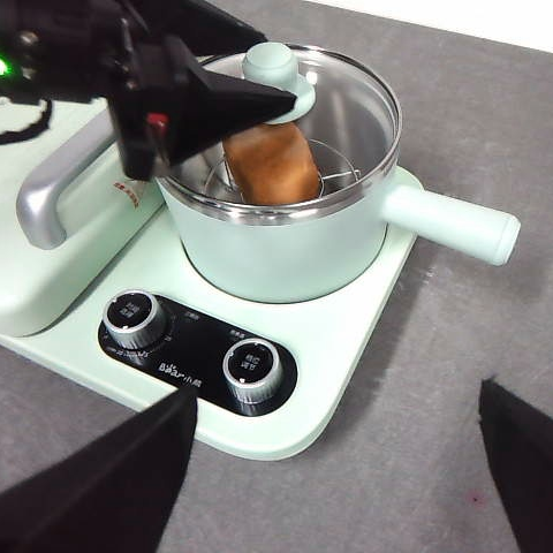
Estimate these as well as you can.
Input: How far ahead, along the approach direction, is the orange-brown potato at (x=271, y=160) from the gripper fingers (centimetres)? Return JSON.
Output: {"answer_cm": 21.5}
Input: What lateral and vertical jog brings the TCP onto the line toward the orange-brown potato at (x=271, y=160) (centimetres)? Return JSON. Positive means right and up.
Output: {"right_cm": -4.0, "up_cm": 2.3}
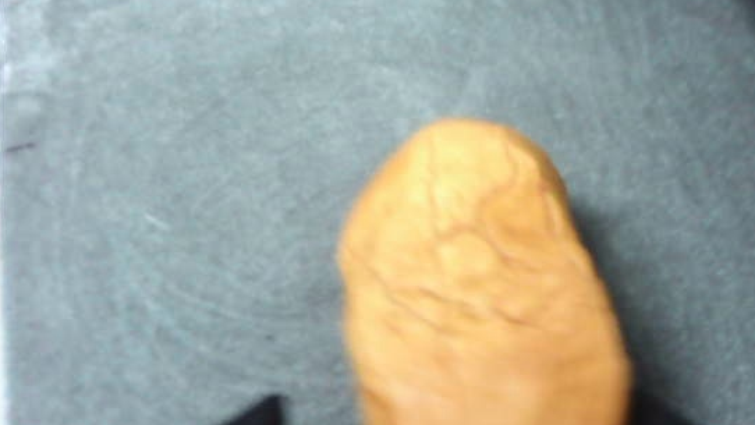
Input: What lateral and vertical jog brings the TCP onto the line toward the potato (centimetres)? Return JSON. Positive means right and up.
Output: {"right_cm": 0.3, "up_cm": 2.0}
